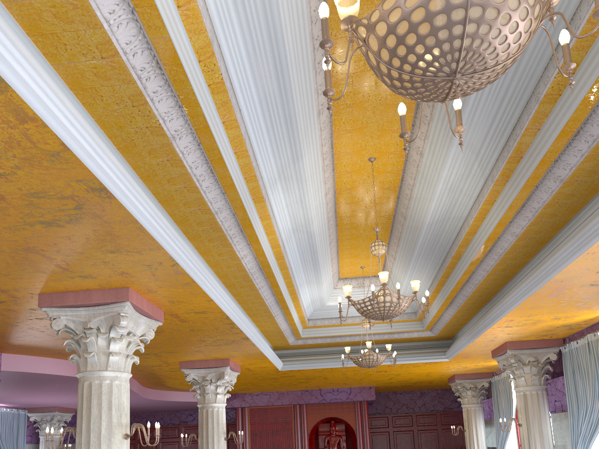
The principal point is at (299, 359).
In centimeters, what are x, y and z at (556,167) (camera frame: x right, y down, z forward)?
(236, -176, 460)

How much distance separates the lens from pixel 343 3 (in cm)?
205

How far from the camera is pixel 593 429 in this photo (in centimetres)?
845

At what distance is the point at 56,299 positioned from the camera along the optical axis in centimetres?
554

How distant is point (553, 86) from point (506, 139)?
3.15 feet

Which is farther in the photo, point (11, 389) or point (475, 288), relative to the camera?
point (11, 389)

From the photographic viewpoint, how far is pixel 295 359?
1214cm

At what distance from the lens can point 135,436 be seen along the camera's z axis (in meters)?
19.3

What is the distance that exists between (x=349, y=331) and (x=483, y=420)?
564 centimetres

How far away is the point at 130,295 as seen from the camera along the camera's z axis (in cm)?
549

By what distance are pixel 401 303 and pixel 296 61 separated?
8.81ft

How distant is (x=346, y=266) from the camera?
33.0 feet

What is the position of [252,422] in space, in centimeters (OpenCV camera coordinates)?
(-158, 218, 1707)

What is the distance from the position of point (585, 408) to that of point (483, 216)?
15.0 ft

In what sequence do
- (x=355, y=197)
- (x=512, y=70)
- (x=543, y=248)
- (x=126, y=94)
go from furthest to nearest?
(x=355, y=197) → (x=543, y=248) → (x=512, y=70) → (x=126, y=94)

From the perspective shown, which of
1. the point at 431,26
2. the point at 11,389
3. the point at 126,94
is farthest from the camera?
the point at 11,389

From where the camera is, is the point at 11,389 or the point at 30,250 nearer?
the point at 30,250

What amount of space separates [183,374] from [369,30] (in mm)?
10631

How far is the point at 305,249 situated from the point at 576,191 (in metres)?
3.87

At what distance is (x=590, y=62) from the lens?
3.52m

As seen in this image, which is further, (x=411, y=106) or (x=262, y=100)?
(x=411, y=106)

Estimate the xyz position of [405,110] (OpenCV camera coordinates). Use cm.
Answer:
(53, -125, 252)

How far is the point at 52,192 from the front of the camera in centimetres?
343
